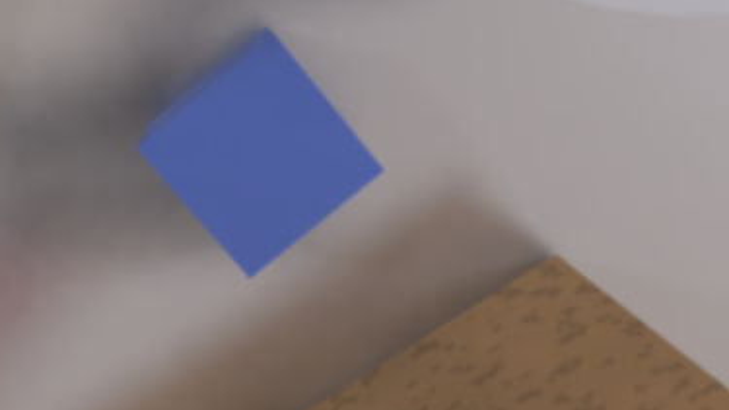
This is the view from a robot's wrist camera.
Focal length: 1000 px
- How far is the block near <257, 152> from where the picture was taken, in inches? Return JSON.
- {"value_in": 6.4}
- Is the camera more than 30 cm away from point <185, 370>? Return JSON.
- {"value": false}
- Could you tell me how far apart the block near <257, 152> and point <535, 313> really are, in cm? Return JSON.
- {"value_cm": 6.1}
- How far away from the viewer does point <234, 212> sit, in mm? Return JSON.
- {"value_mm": 165}
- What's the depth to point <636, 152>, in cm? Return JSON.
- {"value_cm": 20.3}
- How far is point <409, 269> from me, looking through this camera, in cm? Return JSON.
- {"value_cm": 20.2}
